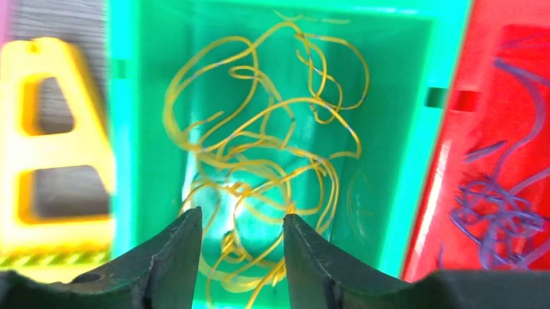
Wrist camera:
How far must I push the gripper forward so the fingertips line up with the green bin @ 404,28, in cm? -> Estimated 4.2 centimetres.
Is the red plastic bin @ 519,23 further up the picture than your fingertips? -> Yes.
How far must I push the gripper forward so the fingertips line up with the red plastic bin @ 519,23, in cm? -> Estimated 8.1 centimetres.
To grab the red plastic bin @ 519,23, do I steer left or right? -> That's right.
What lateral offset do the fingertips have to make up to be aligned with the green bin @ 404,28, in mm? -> Close to 63 millimetres right.
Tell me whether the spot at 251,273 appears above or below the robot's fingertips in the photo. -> In the photo, the spot at 251,273 is below the robot's fingertips.
